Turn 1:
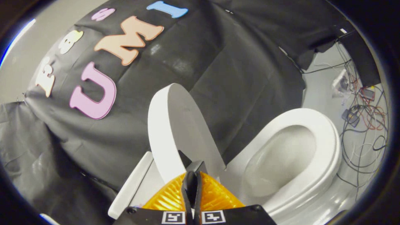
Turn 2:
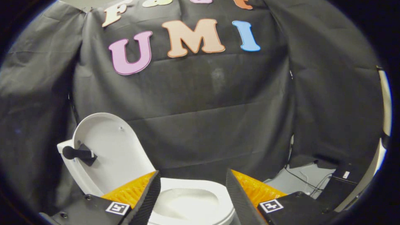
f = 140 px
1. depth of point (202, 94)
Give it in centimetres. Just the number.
75.9
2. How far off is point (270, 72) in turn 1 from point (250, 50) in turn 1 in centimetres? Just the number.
21.1
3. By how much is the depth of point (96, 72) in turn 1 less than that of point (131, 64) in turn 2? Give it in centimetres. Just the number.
15.1
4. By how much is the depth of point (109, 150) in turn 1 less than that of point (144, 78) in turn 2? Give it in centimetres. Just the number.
12.2
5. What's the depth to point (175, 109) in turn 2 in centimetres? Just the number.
75.0
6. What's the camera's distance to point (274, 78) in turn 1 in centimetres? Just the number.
75.8
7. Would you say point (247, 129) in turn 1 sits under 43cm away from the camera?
no
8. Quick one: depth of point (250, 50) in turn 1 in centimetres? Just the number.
74.0
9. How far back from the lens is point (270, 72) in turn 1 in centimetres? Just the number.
75.6
